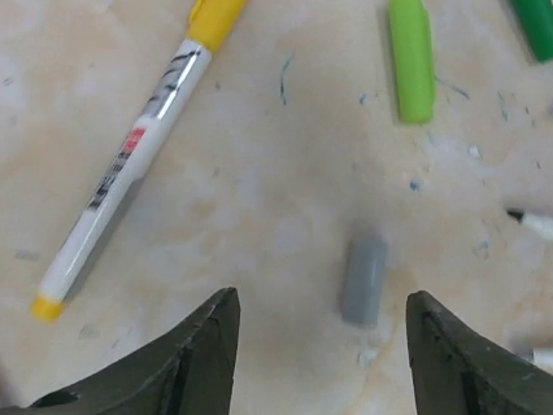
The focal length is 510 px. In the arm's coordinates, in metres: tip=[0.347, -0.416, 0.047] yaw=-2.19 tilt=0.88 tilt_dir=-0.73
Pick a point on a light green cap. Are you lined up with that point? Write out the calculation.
Light green cap: pixel (406, 11)
Spot straight below the gripper: (315, 294)
Error right in the image ~ 0.030 m
Error up in the image ~ 0.095 m
Image right, in the arm's axes = (cos(yaw), sin(yaw)) = (cos(-2.19), sin(-2.19)) = (-0.580, -0.814)
Image up, in the arm's axes = (-sin(yaw), cos(yaw)) = (0.814, -0.580)
Move = error right * image right + error up * image up = 0.030 * (-0.580, -0.814) + 0.095 * (0.814, -0.580) = (0.060, -0.080) m
Target = tip + move = (0.347, -0.416) + (0.060, -0.080) = (0.407, -0.496) m
Distance to move = sqrt(0.060**2 + (-0.080)**2) = 0.100 m
Lined up (within 0.02 m)? 0.100 >= 0.02, so no
